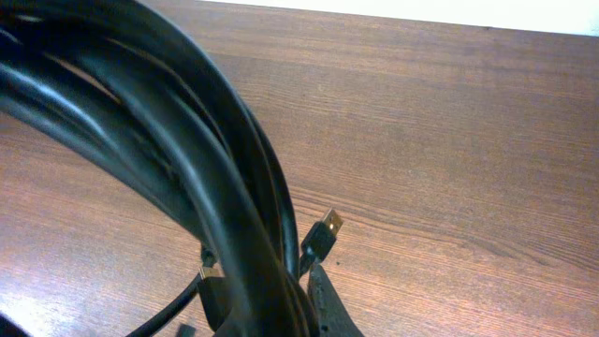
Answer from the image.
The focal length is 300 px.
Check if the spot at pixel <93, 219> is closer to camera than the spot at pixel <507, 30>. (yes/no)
Yes.
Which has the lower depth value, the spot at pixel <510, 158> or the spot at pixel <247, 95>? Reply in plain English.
The spot at pixel <510, 158>.
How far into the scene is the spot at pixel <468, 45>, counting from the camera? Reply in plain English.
Estimated at 540mm.
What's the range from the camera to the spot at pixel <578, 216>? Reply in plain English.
That's 394mm.
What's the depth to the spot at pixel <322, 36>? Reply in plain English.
579mm from the camera.
